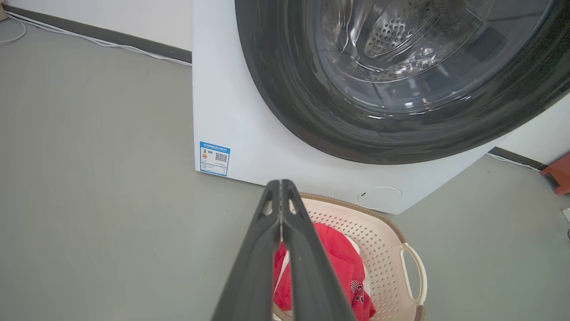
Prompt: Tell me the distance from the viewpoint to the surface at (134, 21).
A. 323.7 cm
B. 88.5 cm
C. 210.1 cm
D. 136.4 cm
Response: B. 88.5 cm

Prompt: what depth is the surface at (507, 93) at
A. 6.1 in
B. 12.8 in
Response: B. 12.8 in

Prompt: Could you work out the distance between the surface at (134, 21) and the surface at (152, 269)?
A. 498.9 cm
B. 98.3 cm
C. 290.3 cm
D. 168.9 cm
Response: B. 98.3 cm

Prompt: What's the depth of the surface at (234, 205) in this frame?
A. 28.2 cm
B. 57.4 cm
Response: B. 57.4 cm

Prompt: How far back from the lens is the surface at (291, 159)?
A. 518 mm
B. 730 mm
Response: A. 518 mm

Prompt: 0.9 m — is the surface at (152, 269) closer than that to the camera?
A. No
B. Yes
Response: B. Yes

